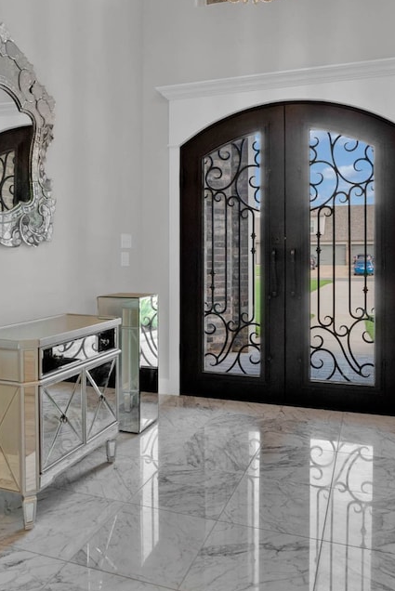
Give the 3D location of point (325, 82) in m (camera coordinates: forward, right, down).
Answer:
(3.47, 0.94, -1.57)

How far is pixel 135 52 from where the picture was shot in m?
3.85

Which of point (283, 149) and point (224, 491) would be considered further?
point (283, 149)

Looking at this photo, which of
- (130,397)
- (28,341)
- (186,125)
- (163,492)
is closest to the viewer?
(28,341)

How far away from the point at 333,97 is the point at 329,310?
157cm

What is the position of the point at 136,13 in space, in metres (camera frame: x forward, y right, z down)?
(3.84, -0.50, -2.30)

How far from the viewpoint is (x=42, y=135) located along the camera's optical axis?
2.80 meters

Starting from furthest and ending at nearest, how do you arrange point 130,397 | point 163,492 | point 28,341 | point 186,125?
1. point 186,125
2. point 130,397
3. point 163,492
4. point 28,341

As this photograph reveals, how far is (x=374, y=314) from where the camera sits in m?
3.55

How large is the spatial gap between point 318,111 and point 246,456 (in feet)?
8.03

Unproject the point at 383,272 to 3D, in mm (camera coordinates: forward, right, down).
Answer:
(3503, 1339, -168)

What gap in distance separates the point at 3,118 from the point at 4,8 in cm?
58

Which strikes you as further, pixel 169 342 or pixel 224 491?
pixel 169 342

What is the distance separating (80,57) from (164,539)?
9.39 ft

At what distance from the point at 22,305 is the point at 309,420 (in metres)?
2.05

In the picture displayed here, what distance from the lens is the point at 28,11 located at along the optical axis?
2663 millimetres

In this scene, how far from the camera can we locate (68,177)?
3116 millimetres

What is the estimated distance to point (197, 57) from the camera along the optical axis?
382 centimetres

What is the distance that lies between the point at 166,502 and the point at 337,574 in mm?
840

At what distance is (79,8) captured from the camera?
3.13m

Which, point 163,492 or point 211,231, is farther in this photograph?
point 211,231

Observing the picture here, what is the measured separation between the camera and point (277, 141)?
3.64m

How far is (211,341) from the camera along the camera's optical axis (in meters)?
3.98
